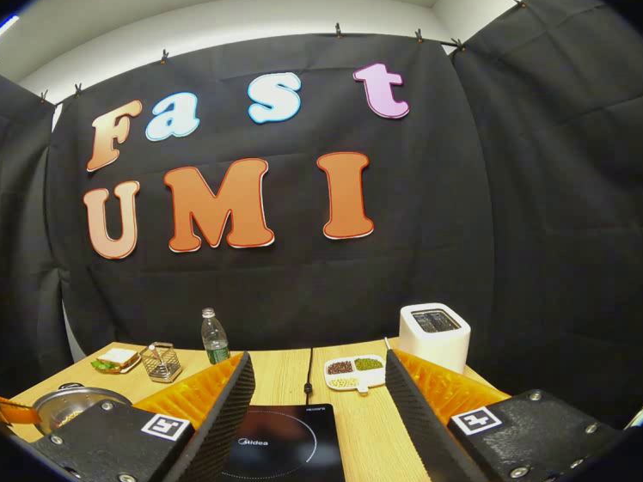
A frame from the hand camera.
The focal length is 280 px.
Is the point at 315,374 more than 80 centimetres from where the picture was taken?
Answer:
Nope
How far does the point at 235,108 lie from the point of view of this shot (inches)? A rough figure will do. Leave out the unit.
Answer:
34
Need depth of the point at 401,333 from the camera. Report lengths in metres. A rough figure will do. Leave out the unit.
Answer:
0.63
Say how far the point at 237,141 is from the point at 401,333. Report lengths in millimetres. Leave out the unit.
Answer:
843
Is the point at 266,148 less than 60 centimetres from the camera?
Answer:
Nope
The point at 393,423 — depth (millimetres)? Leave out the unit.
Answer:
396
